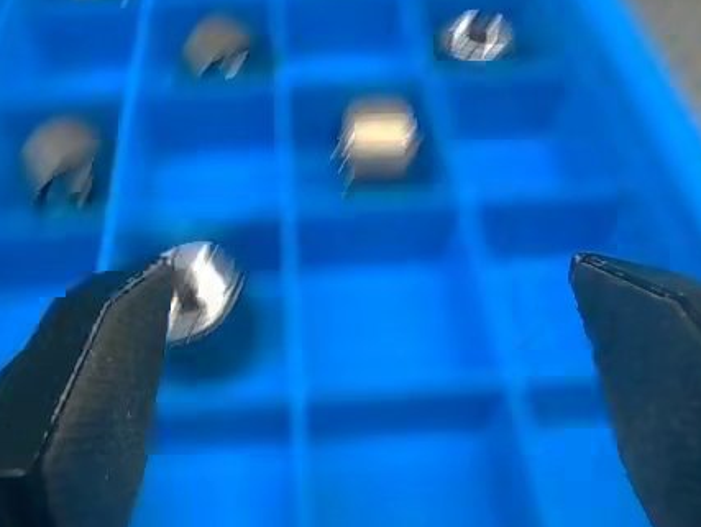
What's the distance to the spot at (644, 94) from the camera position (m)? Answer in JSON.

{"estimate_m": 0.194}

From the camera, how far is the spot at (631, 430) (m)? Answer in JSON.

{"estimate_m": 0.089}

How far does the spot at (109, 388) lie from the point of view of this shot (m)? Answer in JSON.

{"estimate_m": 0.072}

If I'm looking through this camera, how far away is the spot at (437, 494) (m)? Answer in JSON.

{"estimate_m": 0.164}

what depth is the spot at (449, 509) at
(Unit: m) Answer in JSON.

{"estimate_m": 0.162}

